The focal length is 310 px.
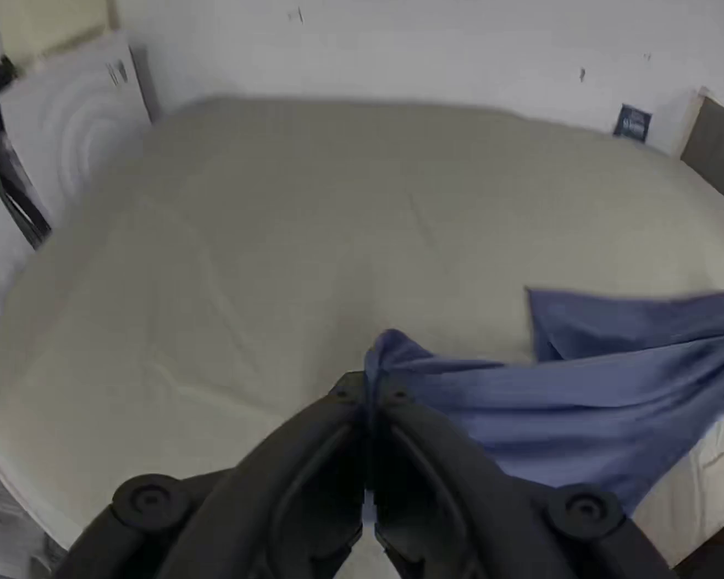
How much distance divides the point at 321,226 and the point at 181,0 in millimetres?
1028

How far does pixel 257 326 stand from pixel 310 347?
0.072 metres

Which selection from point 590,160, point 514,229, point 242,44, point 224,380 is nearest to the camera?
point 224,380

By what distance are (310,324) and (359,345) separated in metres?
0.064

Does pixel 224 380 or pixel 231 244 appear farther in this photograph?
pixel 231 244

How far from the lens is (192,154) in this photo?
24.73 inches

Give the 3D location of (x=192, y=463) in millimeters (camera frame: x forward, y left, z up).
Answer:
(273, 180, -191)

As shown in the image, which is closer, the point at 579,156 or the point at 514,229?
the point at 514,229

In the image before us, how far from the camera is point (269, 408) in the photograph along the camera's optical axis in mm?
313

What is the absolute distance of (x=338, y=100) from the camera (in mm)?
847

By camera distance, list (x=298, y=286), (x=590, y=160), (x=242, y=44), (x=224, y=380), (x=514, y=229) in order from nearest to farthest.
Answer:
(x=224, y=380) < (x=298, y=286) < (x=514, y=229) < (x=590, y=160) < (x=242, y=44)

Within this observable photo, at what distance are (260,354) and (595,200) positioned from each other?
2.281 feet

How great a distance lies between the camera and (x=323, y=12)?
682mm

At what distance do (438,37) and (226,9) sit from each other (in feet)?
2.310

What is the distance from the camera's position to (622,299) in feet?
1.183

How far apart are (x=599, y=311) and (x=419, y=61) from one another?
88.4 centimetres

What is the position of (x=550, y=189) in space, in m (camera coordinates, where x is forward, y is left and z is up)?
(0.547, -0.392, 0.198)

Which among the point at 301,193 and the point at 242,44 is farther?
the point at 242,44

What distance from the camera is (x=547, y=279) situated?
1.332 ft

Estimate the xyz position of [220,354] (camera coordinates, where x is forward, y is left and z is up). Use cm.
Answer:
(34.7, 16.8, -8.1)

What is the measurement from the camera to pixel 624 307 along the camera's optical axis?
1.117ft

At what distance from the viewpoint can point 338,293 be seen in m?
0.398

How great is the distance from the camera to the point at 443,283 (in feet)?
1.327
